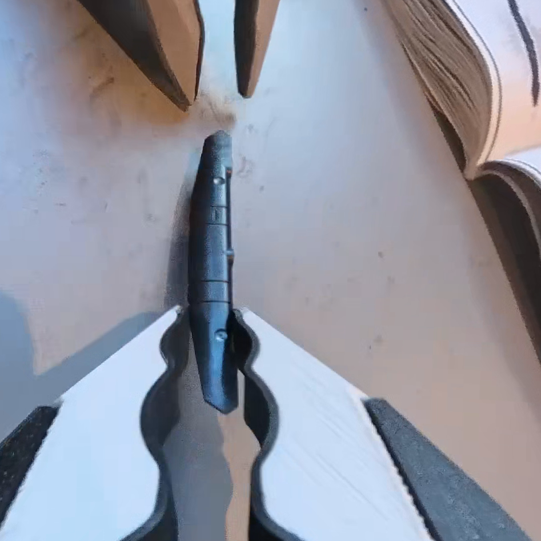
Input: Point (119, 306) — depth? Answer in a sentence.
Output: That's 16.3 cm.
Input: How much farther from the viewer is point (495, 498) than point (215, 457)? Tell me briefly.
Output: 5.2 cm more distance.
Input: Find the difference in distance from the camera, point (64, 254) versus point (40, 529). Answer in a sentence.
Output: I'd say 10.2 cm.
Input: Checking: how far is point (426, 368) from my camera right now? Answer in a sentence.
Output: It's roughly 22.0 cm from the lens.
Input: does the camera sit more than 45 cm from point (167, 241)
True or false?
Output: False
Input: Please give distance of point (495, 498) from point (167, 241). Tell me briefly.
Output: Straight line: 18.7 cm.
